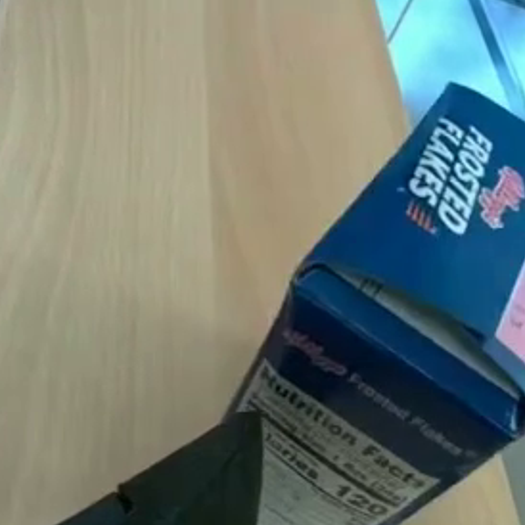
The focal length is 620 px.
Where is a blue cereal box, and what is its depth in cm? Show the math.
Location: (393, 378)
Edge pixels: (292, 281), (520, 433)
Span in the image = sqrt((520 - 292)^2 + (433 - 281)^2) = 274 px
Real span ≈ 3.8 cm
Depth = focal length * real span / span in the image = 620 * 3.8 / 274 = 8.6 cm
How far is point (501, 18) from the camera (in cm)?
285.9
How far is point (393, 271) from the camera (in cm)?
8.9
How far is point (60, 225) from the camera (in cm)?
21.8
